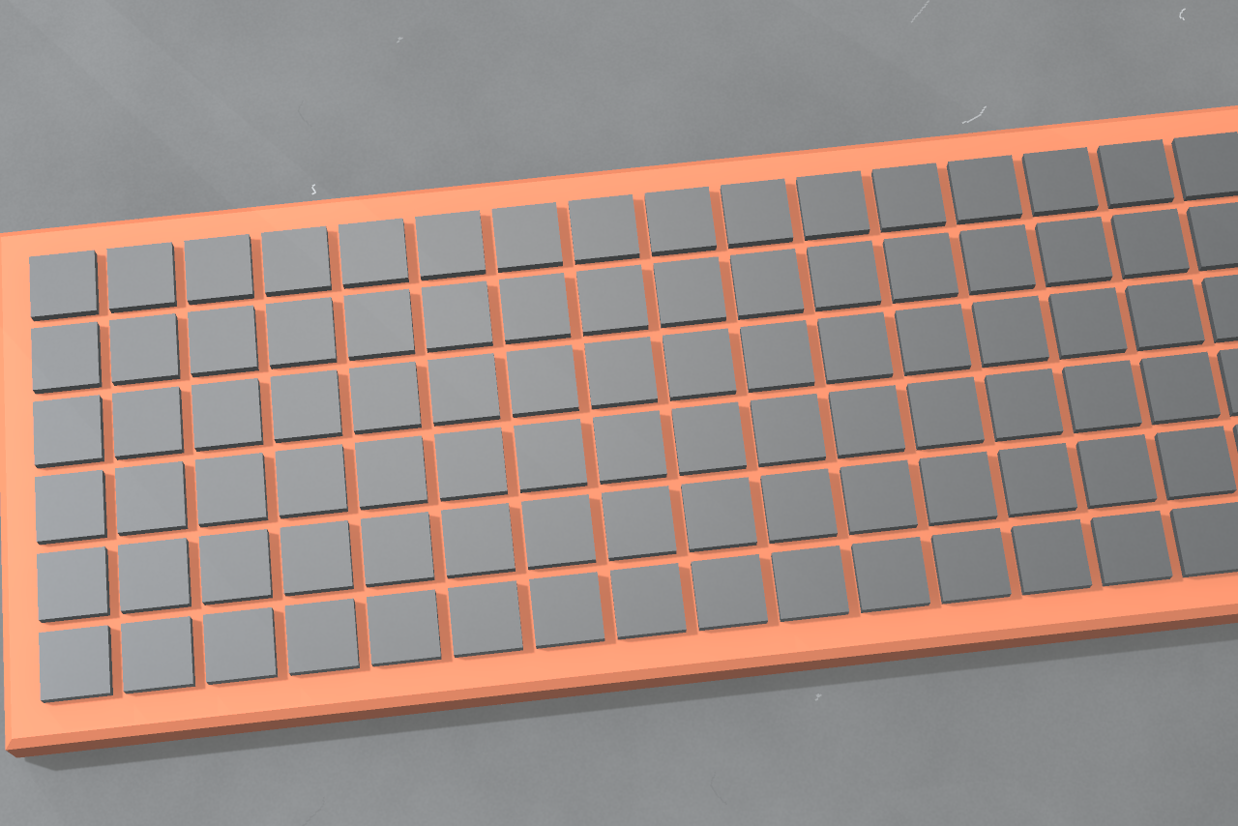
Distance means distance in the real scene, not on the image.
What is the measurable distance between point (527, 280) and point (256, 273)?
0.220 ft

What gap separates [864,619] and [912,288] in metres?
0.083

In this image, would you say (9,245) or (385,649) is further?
(9,245)

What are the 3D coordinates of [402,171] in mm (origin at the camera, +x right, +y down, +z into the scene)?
(-56, -62, 568)

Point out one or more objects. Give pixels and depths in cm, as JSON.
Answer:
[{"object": "keyboard", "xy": [617, 429], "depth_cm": 52.7}]

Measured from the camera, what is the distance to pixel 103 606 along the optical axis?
1.684ft

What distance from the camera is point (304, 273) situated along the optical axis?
21.29 inches

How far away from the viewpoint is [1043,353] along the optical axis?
1.748 feet

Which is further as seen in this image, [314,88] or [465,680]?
[314,88]

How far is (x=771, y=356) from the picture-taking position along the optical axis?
53.3 cm

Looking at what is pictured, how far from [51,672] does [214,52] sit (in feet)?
0.563

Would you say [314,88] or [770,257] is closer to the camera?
[770,257]

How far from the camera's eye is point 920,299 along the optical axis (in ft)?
1.771

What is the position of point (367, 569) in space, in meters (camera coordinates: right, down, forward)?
(-0.059, 0.036, 0.516)

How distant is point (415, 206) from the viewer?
550mm

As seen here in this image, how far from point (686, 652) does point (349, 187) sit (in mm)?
152

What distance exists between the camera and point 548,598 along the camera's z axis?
0.514 metres

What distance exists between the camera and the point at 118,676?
0.511 m
